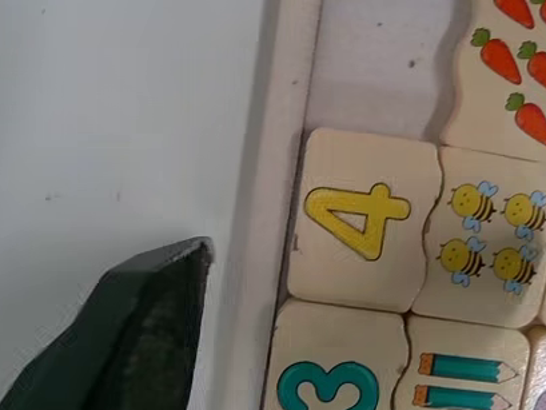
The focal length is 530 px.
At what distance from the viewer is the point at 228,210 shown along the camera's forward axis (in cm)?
11.1

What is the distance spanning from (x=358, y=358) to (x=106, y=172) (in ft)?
0.212

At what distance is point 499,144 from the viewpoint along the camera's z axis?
0.337ft

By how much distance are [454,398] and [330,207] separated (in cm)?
4.9

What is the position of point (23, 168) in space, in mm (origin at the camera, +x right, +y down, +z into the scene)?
(-51, -7, 113)

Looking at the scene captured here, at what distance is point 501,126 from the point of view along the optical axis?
0.335ft

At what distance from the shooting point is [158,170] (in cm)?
11.1

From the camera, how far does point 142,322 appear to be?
0.071 meters

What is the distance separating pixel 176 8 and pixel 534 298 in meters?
0.095

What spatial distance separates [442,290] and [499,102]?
40 millimetres

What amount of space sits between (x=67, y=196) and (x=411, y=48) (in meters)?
0.076

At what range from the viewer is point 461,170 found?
10.4cm

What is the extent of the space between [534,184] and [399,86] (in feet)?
0.113

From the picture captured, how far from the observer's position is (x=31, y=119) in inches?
4.39

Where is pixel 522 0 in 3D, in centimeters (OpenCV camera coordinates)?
(4.9, -4.1, 9.9)

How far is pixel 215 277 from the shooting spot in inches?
4.47

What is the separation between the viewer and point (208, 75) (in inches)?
4.26

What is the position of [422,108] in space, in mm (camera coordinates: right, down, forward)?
(30, -20, 104)
